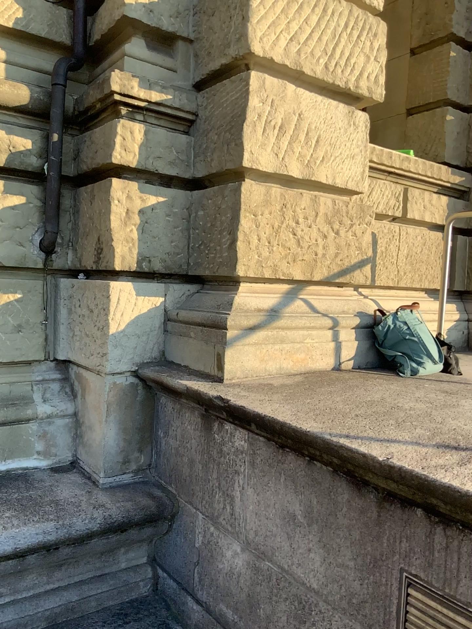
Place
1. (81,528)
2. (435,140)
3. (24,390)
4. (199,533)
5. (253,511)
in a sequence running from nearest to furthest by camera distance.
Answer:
(253,511) < (81,528) < (199,533) < (24,390) < (435,140)

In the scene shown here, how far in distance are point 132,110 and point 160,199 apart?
1.47 feet

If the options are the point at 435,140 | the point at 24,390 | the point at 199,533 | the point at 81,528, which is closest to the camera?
the point at 81,528

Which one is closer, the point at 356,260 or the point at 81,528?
the point at 81,528

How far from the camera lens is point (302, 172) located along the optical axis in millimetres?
2617

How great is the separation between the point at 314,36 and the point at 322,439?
6.62 ft

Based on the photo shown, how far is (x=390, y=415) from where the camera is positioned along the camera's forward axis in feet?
5.85

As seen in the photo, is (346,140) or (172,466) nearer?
(172,466)

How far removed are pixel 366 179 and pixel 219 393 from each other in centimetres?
163

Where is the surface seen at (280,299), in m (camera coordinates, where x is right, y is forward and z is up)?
(0.22, 2.55, 0.04)

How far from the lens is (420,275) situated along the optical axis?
4012mm

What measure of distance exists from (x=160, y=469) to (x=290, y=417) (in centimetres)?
123

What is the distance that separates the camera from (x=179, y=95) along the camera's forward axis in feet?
9.01

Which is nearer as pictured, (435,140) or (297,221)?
(297,221)

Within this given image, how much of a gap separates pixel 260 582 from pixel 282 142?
195 centimetres

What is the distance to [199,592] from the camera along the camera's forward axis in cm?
240

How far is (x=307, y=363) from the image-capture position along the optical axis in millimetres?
2523

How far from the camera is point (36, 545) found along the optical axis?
2.16 metres

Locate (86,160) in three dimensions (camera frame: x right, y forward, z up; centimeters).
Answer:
(-79, 277, 79)

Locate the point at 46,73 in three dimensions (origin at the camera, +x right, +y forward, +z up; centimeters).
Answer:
(-104, 288, 130)

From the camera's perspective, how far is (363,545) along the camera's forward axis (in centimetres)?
160

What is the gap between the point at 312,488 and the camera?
5.87ft

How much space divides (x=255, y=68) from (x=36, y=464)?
2298mm
